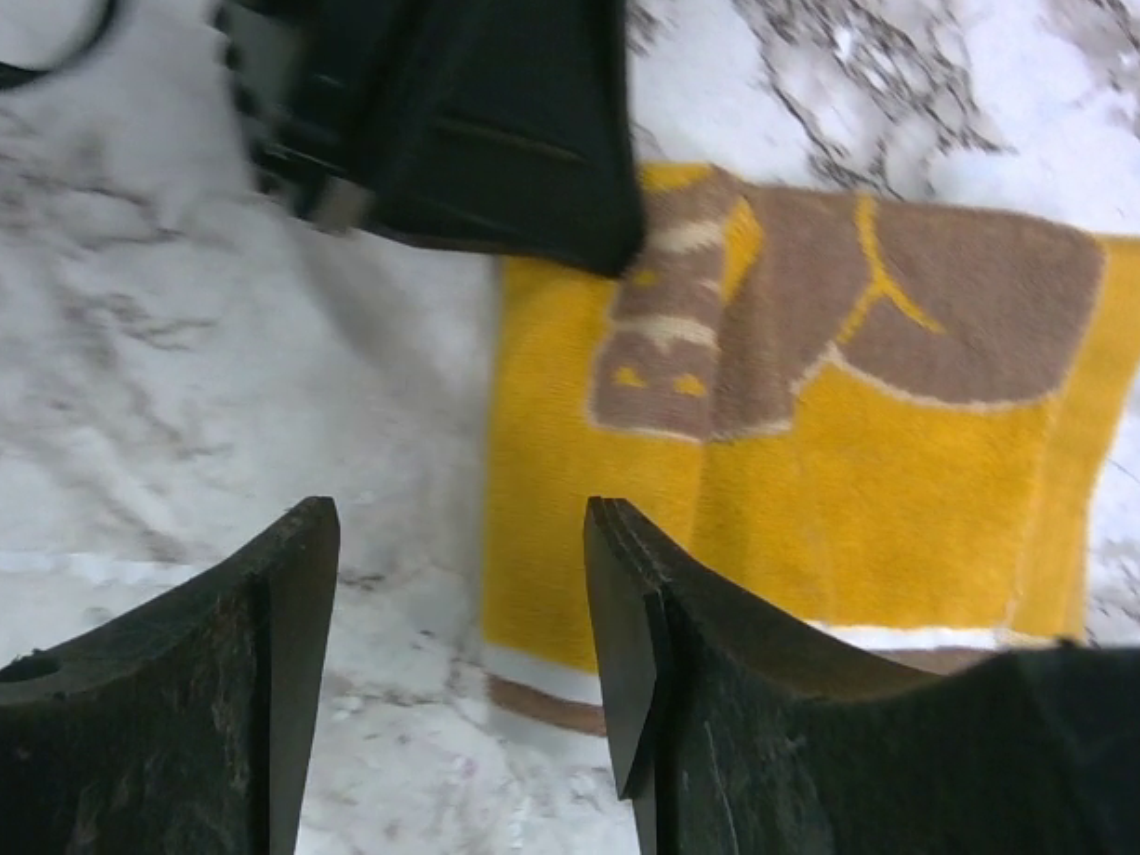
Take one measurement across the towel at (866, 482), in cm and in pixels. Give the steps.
Actual size ≈ 16.5 cm
Endpoints: (492, 423), (1087, 518)
Size in the image = √((1087 - 492)² + (518 - 423)²) = 603 px
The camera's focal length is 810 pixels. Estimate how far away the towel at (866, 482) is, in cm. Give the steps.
Depth = focal length · actual size / size in the image = 810 · 16.5 / 603 = 22.2 cm
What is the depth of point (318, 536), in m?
0.130
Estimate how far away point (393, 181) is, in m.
0.132
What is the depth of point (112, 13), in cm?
20.0
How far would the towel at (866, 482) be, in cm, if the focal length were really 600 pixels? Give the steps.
Depth = focal length · actual size / size in the image = 600 · 16.5 / 603 = 16.4 cm
